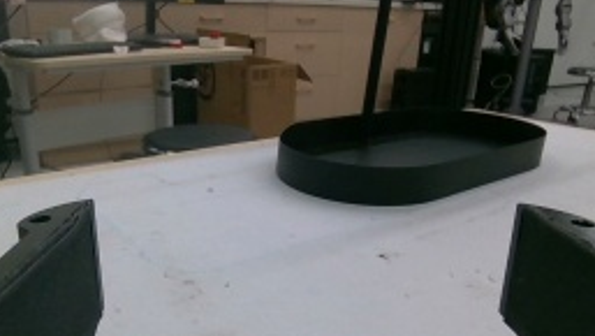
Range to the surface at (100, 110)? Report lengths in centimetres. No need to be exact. Maybe 199 centimetres.
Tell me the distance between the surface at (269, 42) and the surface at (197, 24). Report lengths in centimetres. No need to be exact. Roughly 41 centimetres in a straight line.
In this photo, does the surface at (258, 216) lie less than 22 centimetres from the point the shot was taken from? no
